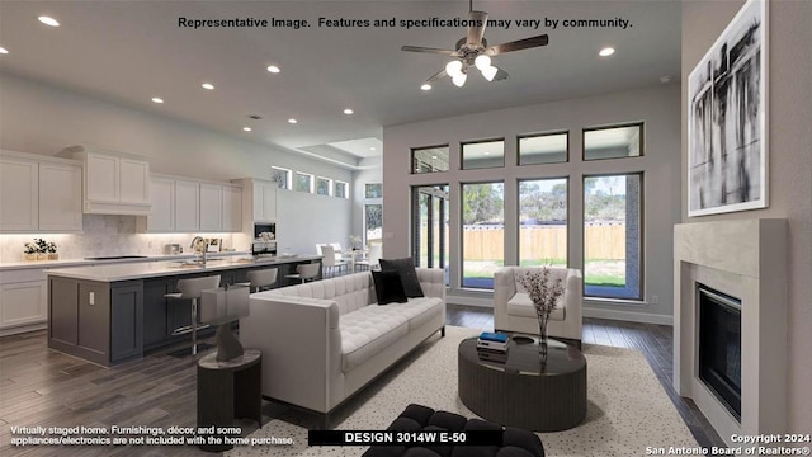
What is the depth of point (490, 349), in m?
2.709
